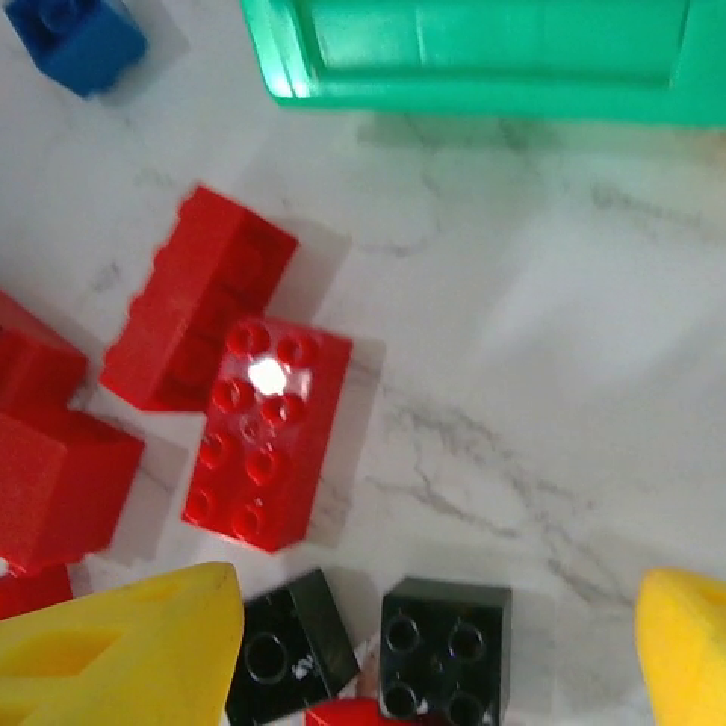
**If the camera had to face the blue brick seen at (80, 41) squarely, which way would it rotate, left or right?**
left

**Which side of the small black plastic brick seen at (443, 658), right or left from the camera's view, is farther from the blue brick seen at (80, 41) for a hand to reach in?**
right

